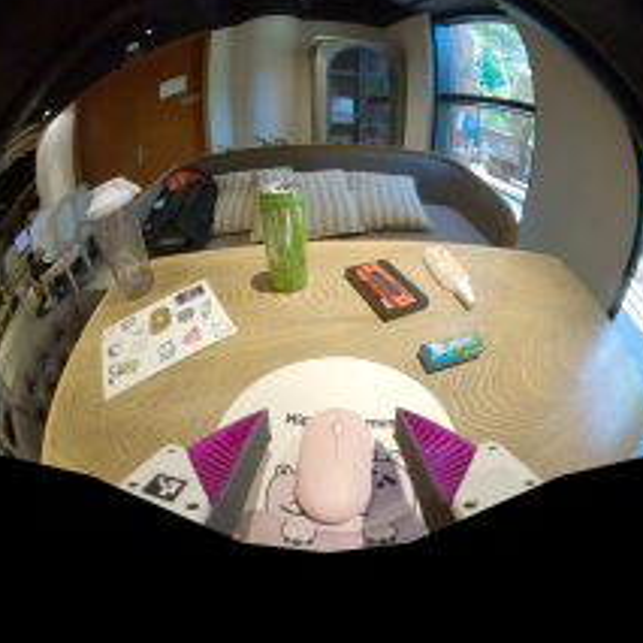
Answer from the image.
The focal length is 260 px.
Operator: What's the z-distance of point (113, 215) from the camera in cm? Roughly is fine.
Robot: 28
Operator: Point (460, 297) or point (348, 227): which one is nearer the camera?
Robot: point (460, 297)
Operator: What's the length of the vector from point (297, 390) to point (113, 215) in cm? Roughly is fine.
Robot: 37
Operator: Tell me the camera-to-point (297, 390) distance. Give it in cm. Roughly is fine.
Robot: 27
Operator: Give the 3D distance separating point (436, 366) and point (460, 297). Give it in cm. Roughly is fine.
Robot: 16
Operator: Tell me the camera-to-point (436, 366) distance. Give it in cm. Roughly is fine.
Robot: 27
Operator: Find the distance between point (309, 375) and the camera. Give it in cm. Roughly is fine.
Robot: 28
